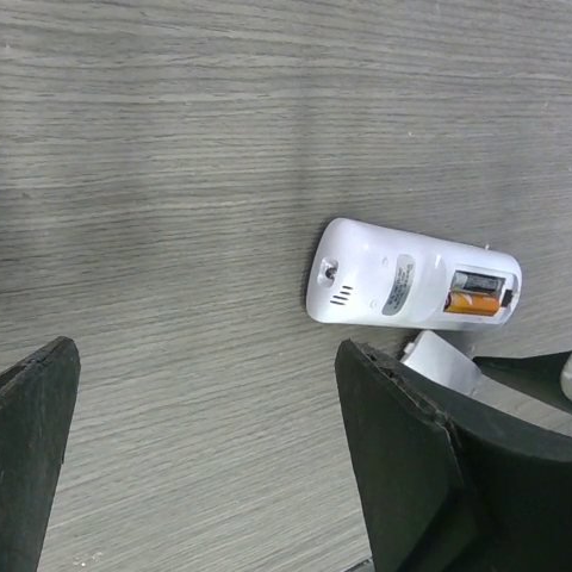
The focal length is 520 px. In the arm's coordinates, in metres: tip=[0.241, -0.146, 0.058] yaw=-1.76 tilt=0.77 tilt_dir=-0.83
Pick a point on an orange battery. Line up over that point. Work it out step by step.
Orange battery: at (479, 304)
Going straight down, the gripper lands at: (148, 305)
Gap right in the image ≈ 0.171 m
Gap up in the image ≈ -0.022 m
Image right, in the arm's axes = (cos(yaw), sin(yaw)) = (cos(-1.76), sin(-1.76)) = (-0.188, -0.982)
Image up, in the arm's axes = (-sin(yaw), cos(yaw)) = (0.982, -0.188)
Move = gap right × image right + gap up × image up = 0.171 × (-0.188, -0.982) + (-0.022) × (0.982, -0.188) = (-0.054, -0.164) m
Goal = tip + move = (0.241, -0.146) + (-0.054, -0.164) = (0.187, -0.310) m
Length of the move = √((-0.054)² + (-0.164)²) = 0.173 m
Lined up already (within 0.02 m)? 0.173 ≥ 0.02, so no
